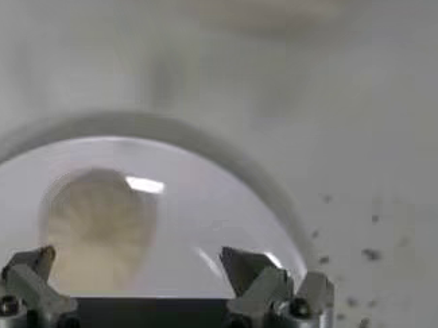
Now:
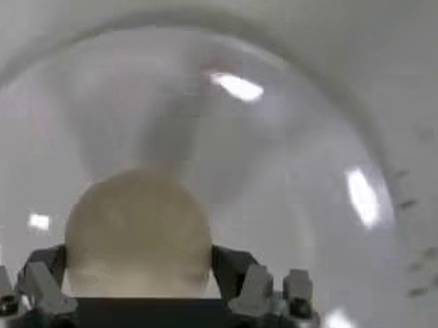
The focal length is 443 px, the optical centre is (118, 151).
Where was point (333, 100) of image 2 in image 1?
[246, 178]
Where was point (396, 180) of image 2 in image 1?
[312, 240]
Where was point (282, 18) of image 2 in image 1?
[191, 112]
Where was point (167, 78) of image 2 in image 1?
[97, 179]
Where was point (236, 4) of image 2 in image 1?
[150, 105]
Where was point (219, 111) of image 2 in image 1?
[147, 201]
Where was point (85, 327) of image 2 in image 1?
on the gripper
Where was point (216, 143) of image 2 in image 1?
[149, 230]
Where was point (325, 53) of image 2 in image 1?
[232, 138]
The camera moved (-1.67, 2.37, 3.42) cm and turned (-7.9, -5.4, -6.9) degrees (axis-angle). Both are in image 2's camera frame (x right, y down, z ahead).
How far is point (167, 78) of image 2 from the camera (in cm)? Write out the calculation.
Same point in image 1: (97, 179)
Lens distortion: small
Without the rotation = (97, 179) rotated by (7.9, 5.4, 6.9) degrees = (139, 118)
Disparity in y = 118 − 78 = 40 px
Pixels from centre = 118 − 151 = -33 px
Depth = (focal length × move down − pixels from centre × move ahead) ÷ disparity = (443 × 2.37 − (-33) × 3.42) ÷ 40 = (1049.91 − (-112.86)) ÷ 40 = 1162.77 ÷ 40 = 29.1 cm
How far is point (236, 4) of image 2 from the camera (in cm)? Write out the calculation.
Same point in image 1: (150, 105)
Lens distortion: small
Without the rotation = (150, 105) rotated by (7.9, 5.4, 6.9) degrees = (203, 48)
Disparity in y = 48 − 4 = 44 px
Pixels from centre = 48 − 151 = -103 px
Depth = (focal length × move down − pixels from centre × move ahead) ÷ disparity = (443 × 2.37 − (-103) × 3.42) ÷ 44 = (1049.91 − (-352.26)) ÷ 44 = 1402.17 ÷ 44 = 31.9 cm
